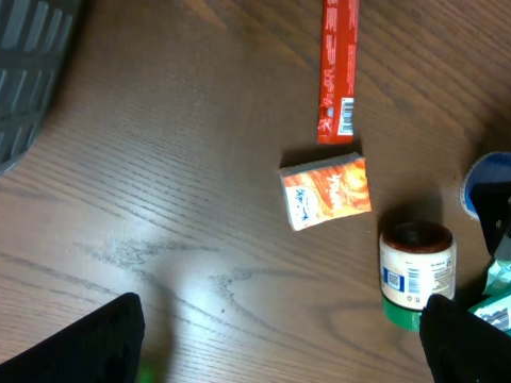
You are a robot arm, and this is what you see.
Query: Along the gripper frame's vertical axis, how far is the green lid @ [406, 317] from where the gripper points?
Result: Down 17.2 centimeters.
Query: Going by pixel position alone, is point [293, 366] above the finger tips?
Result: No.
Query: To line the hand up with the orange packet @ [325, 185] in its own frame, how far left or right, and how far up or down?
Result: Right 3.9 centimeters / down 5.2 centimeters.
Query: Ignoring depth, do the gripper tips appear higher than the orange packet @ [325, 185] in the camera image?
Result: No.
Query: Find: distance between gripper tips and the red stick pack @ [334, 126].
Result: About 23.2 centimeters.
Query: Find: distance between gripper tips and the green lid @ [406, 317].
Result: About 26.5 centimeters.
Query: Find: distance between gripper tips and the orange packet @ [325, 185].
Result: About 20.6 centimeters.
